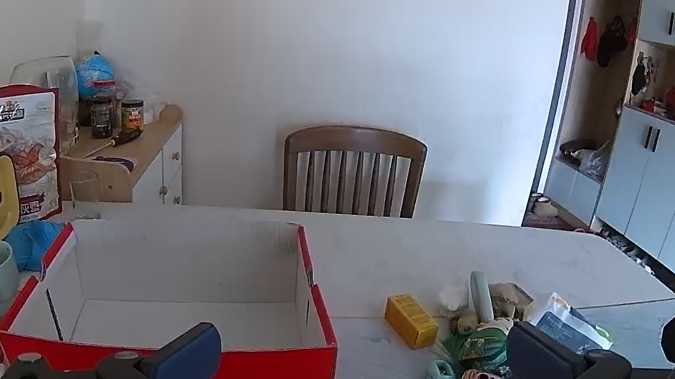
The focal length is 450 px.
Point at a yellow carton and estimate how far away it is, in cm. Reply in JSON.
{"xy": [411, 321], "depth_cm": 49.5}
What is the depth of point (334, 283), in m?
0.602
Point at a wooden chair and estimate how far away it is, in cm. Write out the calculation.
Pixel: (352, 169)
Endpoints: (283, 165), (421, 175)
Apparent span = √((421 − 283)² + (175 − 165)²) = 138 px
Physical span ≈ 44.0 cm
Depth = focal length × physical span ÷ apparent span = 450 × 44.0 ÷ 138 = 143.5 cm
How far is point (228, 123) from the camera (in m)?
1.328
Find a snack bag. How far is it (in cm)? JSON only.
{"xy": [18, 146], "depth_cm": 54.6}
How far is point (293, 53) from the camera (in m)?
1.279
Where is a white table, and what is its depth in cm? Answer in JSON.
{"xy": [405, 252], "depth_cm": 71.5}
